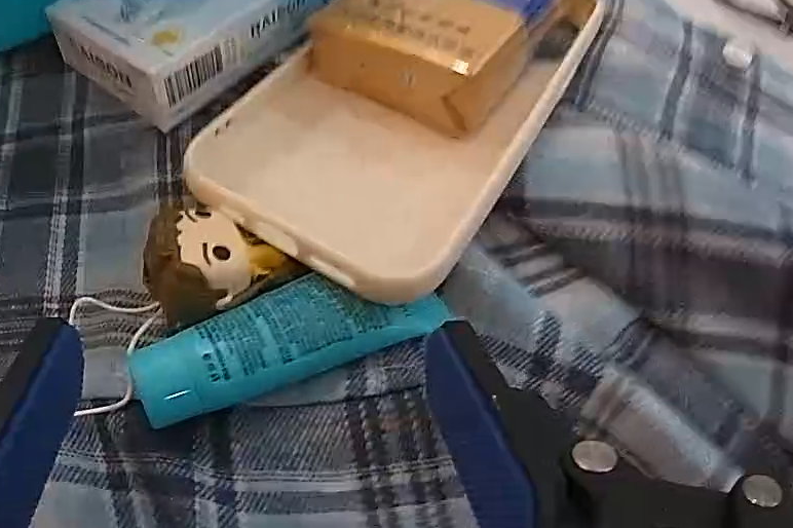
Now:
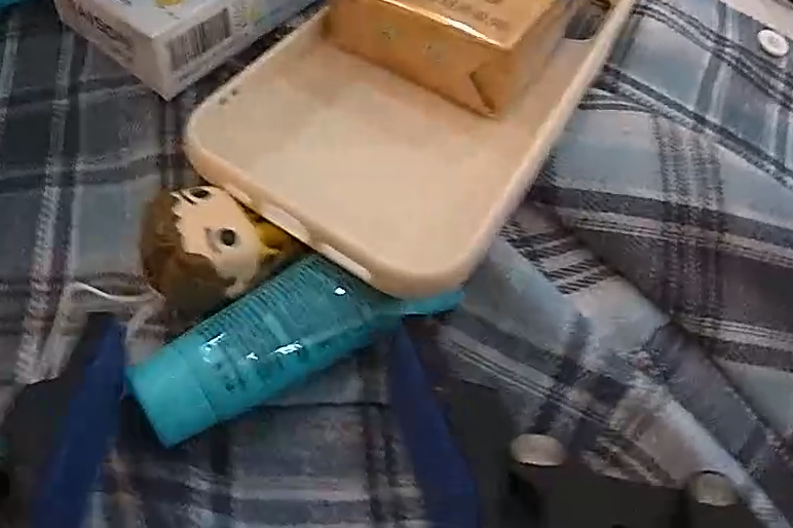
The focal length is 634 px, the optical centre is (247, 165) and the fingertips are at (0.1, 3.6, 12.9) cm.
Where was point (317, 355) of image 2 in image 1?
[307, 356]
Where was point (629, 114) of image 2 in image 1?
[595, 128]
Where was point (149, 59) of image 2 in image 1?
[148, 94]
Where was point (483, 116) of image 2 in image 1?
[454, 136]
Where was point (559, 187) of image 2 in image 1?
[528, 198]
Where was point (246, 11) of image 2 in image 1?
[235, 48]
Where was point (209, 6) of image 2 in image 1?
[201, 44]
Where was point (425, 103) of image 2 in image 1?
[401, 126]
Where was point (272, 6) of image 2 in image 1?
[260, 43]
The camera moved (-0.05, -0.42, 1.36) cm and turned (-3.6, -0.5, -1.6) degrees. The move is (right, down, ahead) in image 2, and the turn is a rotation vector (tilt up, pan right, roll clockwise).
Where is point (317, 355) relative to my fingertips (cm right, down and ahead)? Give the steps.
Match in image 1: (307, 356)
Lens distortion: small
With the camera's turn undone = (307, 356) rotated by (3.6, 0.5, 1.6) degrees = (307, 315)
Disparity in y = 315 - 355 = -40 px
Pixels from centre = 315 - 165 = 150 px
Depth = (focal length · move down - pixels from centre · move ahead) / disparity = (634 · (-0.42) - 150 · 1.36) / (-40) = (-266.28 - 204) / (-40) = -470.28 / (-40) = 11.8 cm
Right of the camera ≈ 1.4 cm
Down from the camera ≈ 3.7 cm
Offset = (right, down, depth) - fingertips = (1.4, 3.7, 11.8) - (0.1, 3.6, 12.9) = (1.3, 0.1, -1.1) cm
Between the fingers? yes
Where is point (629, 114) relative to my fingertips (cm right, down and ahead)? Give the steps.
Match in image 1: (595, 128)
Lens distortion: too large to triangulate
Depth by eye ≈ 13.9 cm
Right of the camera ≈ 9.7 cm
Down from the camera ≈ -1.3 cm
Offset = (right, down, depth) - fingertips = (9.7, -1.3, 13.9) - (0.1, 3.6, 12.9) = (9.6, -4.9, 1.0) cm
Between the fingers? no
